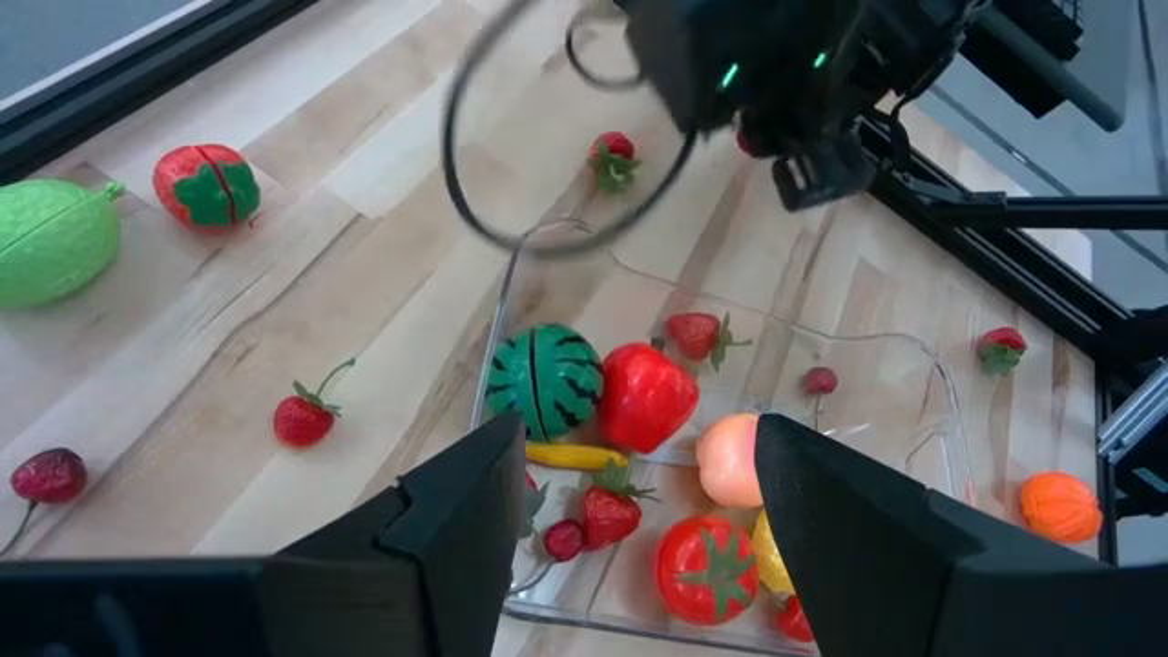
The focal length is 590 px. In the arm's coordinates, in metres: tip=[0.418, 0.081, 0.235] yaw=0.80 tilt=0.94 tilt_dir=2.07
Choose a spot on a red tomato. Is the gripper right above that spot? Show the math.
Red tomato: at (703, 563)
Going straight down, the gripper lands at: (441, 589)
Error right in the image: about 0.116 m
Error up in the image: about 0.011 m
Image right, in the arm's axes = (cos(yaw), sin(yaw)) = (cos(0.80), sin(0.80)) = (0.697, 0.717)
Image up, in the arm's axes = (-sin(yaw), cos(yaw)) = (-0.717, 0.697)
Move = error right * image right + error up * image up = 0.116 * (0.697, 0.717) + 0.011 * (-0.717, 0.697) = (0.073, 0.091) m
New position = tip + move = (0.418, 0.081) + (0.073, 0.091) = (0.491, 0.172) m
Length of the move = sqrt(0.073^2 + 0.091^2) = 0.117 m
Lined up (within 0.02 m)? 0.117 >= 0.02, so no
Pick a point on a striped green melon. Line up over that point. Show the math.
Striped green melon: at (544, 382)
Going straight down, the gripper lands at: (441, 589)
Error right in the image: about 0.027 m
Error up in the image: about 0.087 m
Image right, in the arm's axes = (cos(yaw), sin(yaw)) = (cos(0.80), sin(0.80)) = (0.697, 0.717)
Image up, in the arm's axes = (-sin(yaw), cos(yaw)) = (-0.717, 0.697)
Move = error right * image right + error up * image up = 0.027 * (0.697, 0.717) + 0.087 * (-0.717, 0.697) = (-0.044, 0.080) m
New position = tip + move = (0.418, 0.081) + (-0.044, 0.080) = (0.374, 0.161) m
Length of the move = sqrt((-0.044)^2 + 0.080^2) = 0.091 m
Lined up before moving (within 0.02 m)? 0.091 >= 0.02, so no
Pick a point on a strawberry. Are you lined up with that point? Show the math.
Strawberry: at (305, 417)
Going straight down, the gripper lands at: (441, 589)
Error right in the image: about -0.076 m
Error up in the image: about 0.070 m
Image right, in the arm's axes = (cos(yaw), sin(yaw)) = (cos(0.80), sin(0.80)) = (0.697, 0.717)
Image up, in the arm's axes = (-sin(yaw), cos(yaw)) = (-0.717, 0.697)
Move = error right * image right + error up * image up = -0.076 * (0.697, 0.717) + 0.070 * (-0.717, 0.697) = (-0.103, -0.006) m
New position = tip + move = (0.418, 0.081) + (-0.103, -0.006) = (0.315, 0.075) m
Length of the move = sqrt((-0.103)^2 + (-0.006)^2) = 0.103 m
Lined up (within 0.02 m)? 0.103 >= 0.02, so no
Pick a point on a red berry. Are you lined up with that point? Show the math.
Red berry: at (566, 531)
Going straight down, the gripper lands at: (441, 589)
Error right in the image: about 0.056 m
Error up in the image: about 0.027 m
Image right, in the arm's axes = (cos(yaw), sin(yaw)) = (cos(0.80), sin(0.80)) = (0.697, 0.717)
Image up, in the arm's axes = (-sin(yaw), cos(yaw)) = (-0.717, 0.697)
Move = error right * image right + error up * image up = 0.056 * (0.697, 0.717) + 0.027 * (-0.717, 0.697) = (0.020, 0.059) m
New position = tip + move = (0.418, 0.081) + (0.020, 0.059) = (0.438, 0.140) m
Length of the move = sqrt(0.020^2 + 0.059^2) = 0.062 m
Lined up (within 0.02 m)? 0.062 >= 0.02, so no
